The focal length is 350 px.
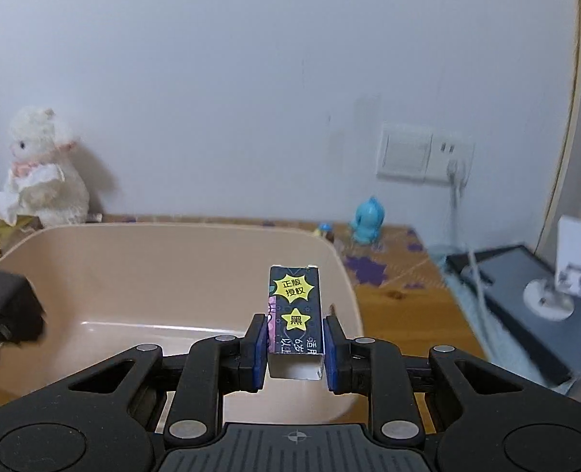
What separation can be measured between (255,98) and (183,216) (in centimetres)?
24.3

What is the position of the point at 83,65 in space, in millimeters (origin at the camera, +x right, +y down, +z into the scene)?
(-354, -292, 495)

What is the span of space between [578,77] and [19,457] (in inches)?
32.02

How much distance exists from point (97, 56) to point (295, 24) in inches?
13.01

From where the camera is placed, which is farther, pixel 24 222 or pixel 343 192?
pixel 343 192

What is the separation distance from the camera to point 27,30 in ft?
1.476

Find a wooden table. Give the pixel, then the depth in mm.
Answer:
[400,303], 419 mm

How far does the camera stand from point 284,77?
20.44 inches

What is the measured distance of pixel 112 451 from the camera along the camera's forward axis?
0.047 metres

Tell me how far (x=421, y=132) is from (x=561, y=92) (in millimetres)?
321

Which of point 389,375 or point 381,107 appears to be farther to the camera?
point 381,107

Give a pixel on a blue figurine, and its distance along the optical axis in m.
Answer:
(366, 223), 0.540 m

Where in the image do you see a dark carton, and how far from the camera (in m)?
(297, 312), 0.133 m

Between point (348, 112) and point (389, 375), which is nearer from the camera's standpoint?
point (389, 375)

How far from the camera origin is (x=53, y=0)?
1.414ft

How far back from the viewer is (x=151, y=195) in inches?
23.86

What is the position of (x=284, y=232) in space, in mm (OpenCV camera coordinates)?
(-5, -3, 314)

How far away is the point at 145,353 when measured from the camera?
85mm

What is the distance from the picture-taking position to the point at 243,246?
1.053 feet

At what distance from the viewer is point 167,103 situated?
0.534m
